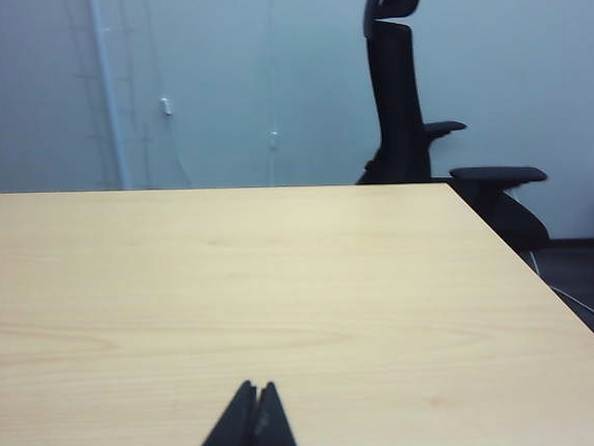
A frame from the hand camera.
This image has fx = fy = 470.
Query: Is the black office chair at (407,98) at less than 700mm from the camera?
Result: no
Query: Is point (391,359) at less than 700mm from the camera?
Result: yes
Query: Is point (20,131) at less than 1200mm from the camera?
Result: no
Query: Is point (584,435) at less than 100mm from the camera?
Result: no
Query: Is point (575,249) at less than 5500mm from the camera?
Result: yes
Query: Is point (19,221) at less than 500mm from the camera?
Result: no
